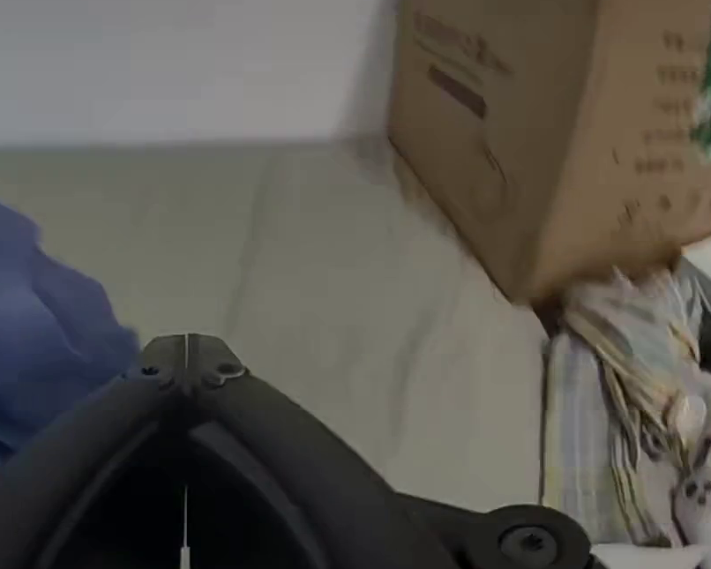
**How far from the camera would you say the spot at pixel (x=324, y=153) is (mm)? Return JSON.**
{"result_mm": 1038}

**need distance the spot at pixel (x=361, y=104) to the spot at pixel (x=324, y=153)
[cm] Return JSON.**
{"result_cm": 15.4}

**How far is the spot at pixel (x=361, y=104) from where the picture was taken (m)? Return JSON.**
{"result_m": 1.081}

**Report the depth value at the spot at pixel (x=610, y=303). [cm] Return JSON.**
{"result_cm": 59.8}

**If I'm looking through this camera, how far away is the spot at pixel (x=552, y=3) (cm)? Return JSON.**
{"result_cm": 53.5}

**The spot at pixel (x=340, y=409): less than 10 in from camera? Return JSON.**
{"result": false}

